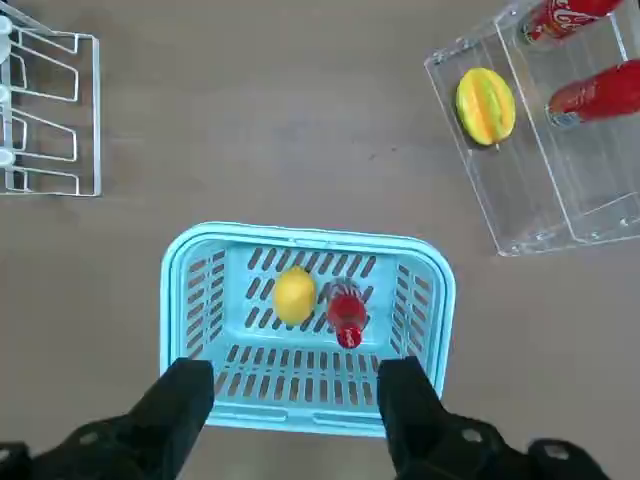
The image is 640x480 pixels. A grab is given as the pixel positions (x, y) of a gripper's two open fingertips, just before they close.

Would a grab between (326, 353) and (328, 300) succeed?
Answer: No

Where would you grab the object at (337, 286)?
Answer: [[319, 312], [380, 334]]

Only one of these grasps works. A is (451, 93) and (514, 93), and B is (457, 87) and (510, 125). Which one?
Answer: A

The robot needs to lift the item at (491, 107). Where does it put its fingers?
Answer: [[454, 121], [514, 91]]

